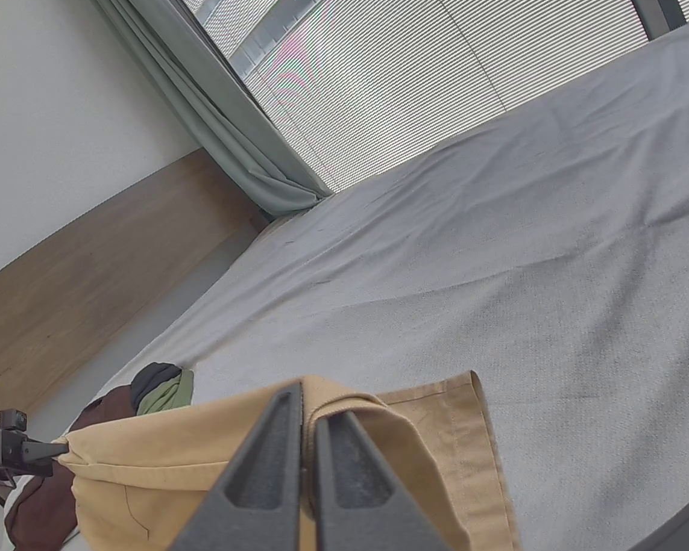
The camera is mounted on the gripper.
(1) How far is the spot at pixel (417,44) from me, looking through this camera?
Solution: approximately 813 mm
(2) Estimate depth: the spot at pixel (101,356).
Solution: approximately 807 mm
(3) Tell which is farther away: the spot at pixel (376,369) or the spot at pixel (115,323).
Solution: the spot at pixel (115,323)
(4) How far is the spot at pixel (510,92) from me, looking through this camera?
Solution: approximately 820 mm
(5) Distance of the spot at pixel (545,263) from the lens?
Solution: approximately 287 mm
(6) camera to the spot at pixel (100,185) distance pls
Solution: approximately 900 mm
